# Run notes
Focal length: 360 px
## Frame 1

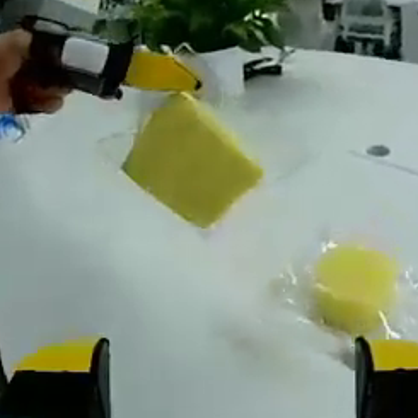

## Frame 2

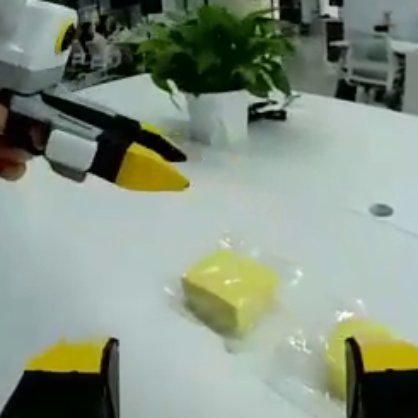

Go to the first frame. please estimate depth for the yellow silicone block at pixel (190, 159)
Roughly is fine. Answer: roughly 26cm
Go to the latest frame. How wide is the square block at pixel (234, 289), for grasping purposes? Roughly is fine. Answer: roughly 10cm
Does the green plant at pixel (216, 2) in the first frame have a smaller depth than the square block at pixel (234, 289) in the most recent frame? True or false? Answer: false
